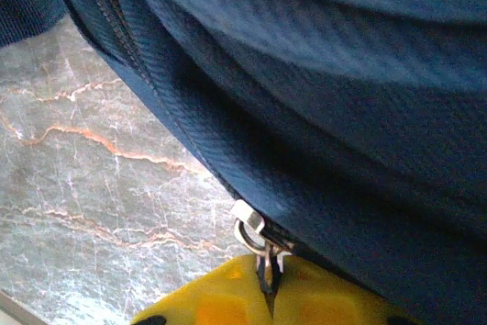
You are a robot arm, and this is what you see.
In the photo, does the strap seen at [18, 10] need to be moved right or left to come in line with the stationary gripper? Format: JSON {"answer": "right"}
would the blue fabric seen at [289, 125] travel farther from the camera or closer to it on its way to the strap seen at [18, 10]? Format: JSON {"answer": "farther"}
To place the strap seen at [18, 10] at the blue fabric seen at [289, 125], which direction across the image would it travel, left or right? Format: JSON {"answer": "right"}
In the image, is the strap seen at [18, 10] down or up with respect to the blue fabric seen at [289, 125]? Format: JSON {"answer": "up"}
